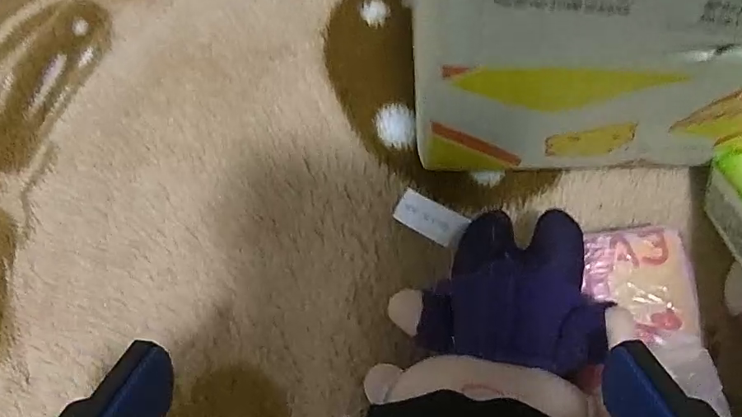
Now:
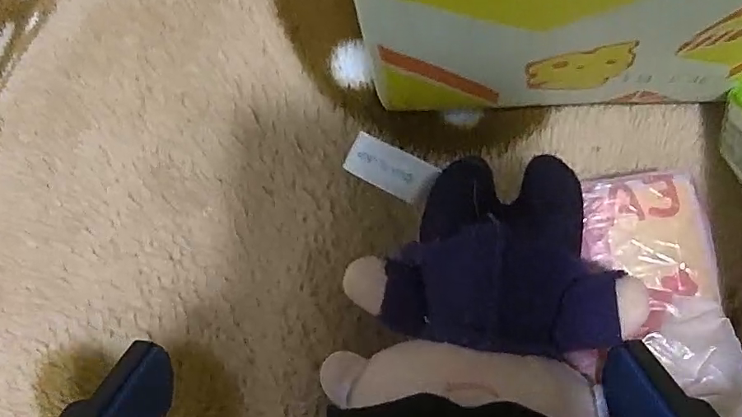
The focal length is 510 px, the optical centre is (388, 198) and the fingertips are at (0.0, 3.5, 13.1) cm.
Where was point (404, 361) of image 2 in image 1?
[432, 369]
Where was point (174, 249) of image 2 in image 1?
[228, 279]
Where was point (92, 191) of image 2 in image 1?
[150, 223]
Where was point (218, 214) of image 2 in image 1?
[271, 251]
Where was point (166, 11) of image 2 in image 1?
[226, 64]
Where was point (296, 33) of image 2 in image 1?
[345, 95]
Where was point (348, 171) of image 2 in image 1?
[397, 220]
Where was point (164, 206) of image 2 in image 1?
[220, 241]
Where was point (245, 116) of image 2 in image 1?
[298, 166]
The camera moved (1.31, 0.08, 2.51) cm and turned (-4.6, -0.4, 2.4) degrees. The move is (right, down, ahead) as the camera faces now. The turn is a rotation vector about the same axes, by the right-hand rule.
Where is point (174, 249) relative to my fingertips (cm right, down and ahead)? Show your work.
In image 1: (228, 279)
Lens distortion: too large to triangulate
Estimated depth ≈ 14.4 cm
Right of the camera ≈ -6.5 cm
Down from the camera ≈ 1.5 cm
From the fingertips = (right, down, depth) − fingertips = (-6.5, 1.5, 14.4) − (0.0, 3.5, 13.1) = (-6.5, -2.0, 1.3) cm
Between the fingers? no
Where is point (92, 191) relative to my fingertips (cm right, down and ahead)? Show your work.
In image 1: (150, 223)
Lens distortion: too large to triangulate
Estimated depth ≈ 15.0 cm
Right of the camera ≈ -9.9 cm
Down from the camera ≈ -0.2 cm
From the fingertips = (right, down, depth) − fingertips = (-9.9, -0.2, 15.0) − (0.0, 3.5, 13.1) = (-9.9, -3.7, 1.9) cm
Between the fingers? no
